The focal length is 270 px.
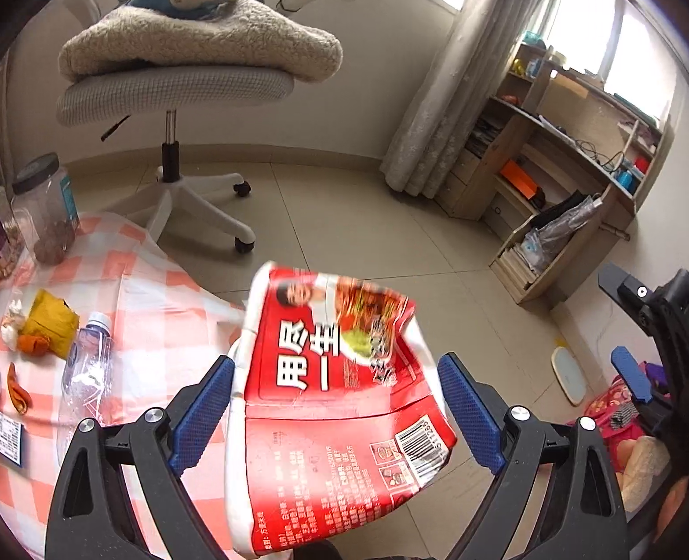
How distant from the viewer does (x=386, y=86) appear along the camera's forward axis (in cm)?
105.9

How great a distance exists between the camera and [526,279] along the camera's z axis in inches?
39.02

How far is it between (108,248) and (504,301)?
1.276m

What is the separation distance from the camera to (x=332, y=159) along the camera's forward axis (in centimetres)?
128.3

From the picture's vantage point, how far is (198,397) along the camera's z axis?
77 millimetres

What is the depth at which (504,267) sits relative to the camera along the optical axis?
1087mm

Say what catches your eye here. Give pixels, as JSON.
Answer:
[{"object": "flattened red-and-white printed noodle carton", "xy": [337, 403]}, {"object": "crushed clear plastic bottle", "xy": [85, 364]}]

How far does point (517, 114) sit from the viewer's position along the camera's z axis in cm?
94.0

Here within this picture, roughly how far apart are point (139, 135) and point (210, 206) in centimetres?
68.5

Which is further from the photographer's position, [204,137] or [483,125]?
[483,125]

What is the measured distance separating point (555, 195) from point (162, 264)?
1589mm

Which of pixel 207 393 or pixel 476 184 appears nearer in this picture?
pixel 207 393

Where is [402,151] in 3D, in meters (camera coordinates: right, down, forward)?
(0.272, -0.594, 1.132)

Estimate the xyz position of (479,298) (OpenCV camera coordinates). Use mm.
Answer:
(526, 70, 963)

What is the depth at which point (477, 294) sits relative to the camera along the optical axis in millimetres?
975

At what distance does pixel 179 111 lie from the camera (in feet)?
2.669

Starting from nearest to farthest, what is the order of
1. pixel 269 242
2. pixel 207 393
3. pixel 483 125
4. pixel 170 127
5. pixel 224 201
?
1. pixel 207 393
2. pixel 170 127
3. pixel 269 242
4. pixel 224 201
5. pixel 483 125

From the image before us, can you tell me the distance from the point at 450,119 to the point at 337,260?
0.826 meters
